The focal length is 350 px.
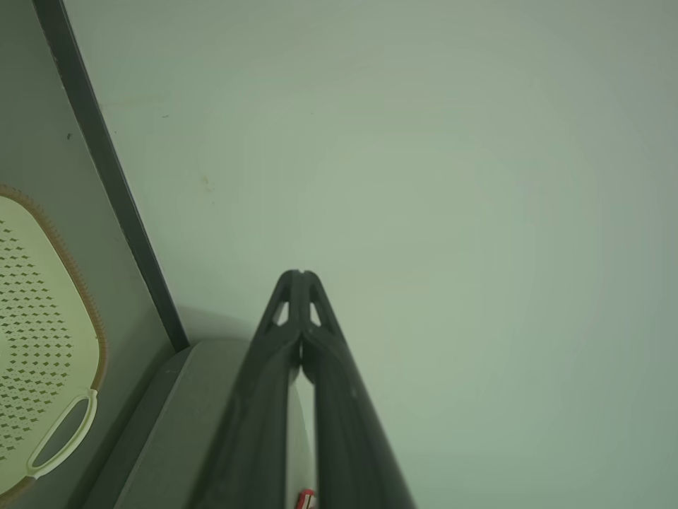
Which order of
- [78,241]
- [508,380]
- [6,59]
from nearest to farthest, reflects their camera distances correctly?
[6,59], [78,241], [508,380]

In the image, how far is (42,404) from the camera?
0.38 meters

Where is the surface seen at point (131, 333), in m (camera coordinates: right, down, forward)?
(-0.458, 0.174, 0.701)

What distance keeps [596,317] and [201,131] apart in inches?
31.60

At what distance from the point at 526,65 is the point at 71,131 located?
75.9cm

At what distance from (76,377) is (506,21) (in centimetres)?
77.7

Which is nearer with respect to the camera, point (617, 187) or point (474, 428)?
point (617, 187)

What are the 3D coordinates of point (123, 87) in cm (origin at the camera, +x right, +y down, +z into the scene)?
(-36.0, -28.3, 54.0)

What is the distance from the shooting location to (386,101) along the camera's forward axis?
1.882ft

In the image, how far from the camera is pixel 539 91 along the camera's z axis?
55.8 cm

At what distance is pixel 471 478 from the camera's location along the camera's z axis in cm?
98.8

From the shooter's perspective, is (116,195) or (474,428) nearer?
(116,195)

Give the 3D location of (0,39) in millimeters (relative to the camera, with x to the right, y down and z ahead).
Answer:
(-509, -330, 446)

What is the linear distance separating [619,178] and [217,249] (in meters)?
0.72

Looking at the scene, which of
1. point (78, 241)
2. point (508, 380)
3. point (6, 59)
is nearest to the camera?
point (6, 59)

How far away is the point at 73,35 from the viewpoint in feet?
1.65

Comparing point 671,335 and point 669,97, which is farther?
point 671,335

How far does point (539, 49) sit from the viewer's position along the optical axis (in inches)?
20.94

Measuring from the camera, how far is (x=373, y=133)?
597mm

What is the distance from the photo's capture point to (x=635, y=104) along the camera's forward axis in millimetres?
557

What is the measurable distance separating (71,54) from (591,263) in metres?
0.96

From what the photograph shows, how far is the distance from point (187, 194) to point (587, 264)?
74.4 centimetres

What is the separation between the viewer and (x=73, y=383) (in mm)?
406
